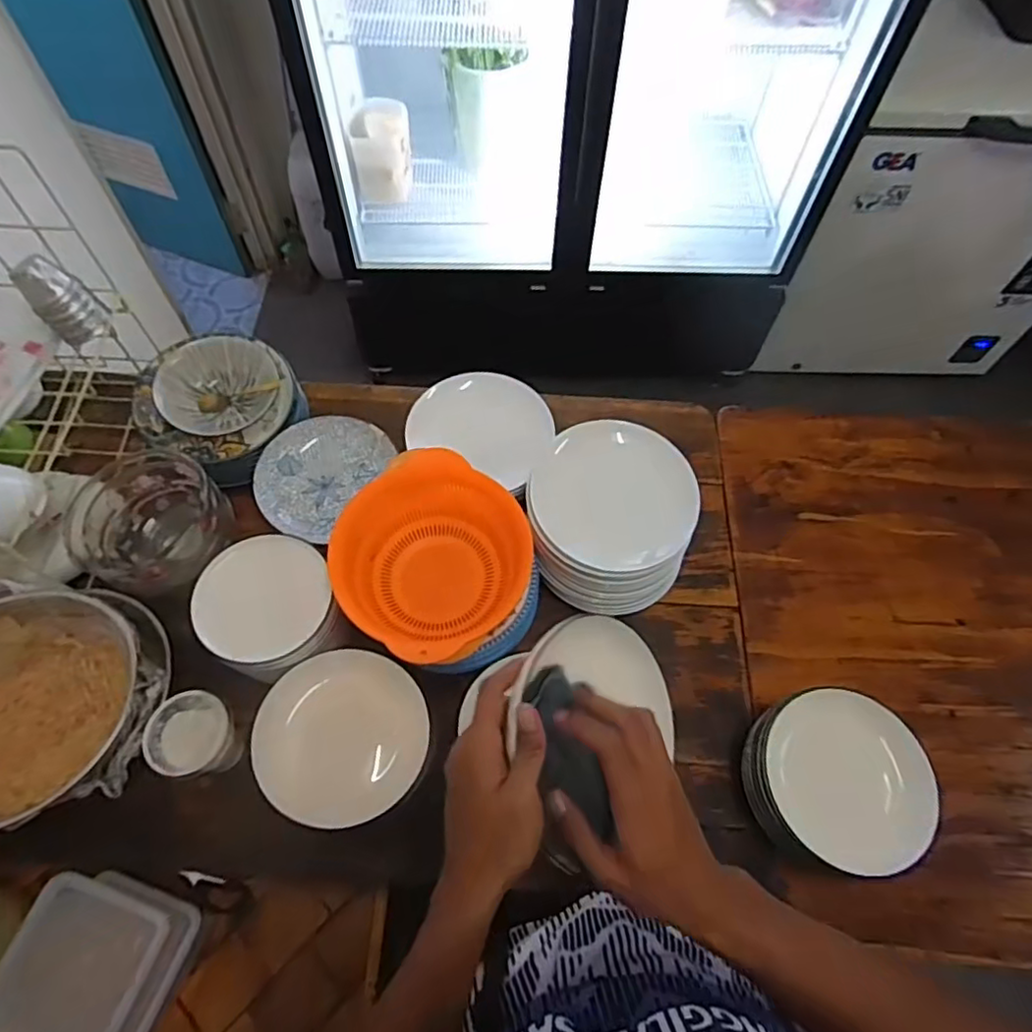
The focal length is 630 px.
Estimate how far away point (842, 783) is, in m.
0.702
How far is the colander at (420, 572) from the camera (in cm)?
77.3
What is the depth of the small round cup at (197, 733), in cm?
74.4
